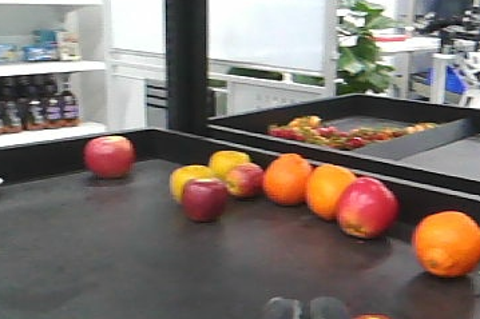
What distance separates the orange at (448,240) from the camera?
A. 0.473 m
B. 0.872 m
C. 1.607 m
B.
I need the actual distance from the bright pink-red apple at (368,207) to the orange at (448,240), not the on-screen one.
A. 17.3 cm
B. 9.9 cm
A.
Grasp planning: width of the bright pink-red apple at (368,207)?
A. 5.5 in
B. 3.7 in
B.
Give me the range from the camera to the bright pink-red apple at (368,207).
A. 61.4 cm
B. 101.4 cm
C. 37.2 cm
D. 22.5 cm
B.
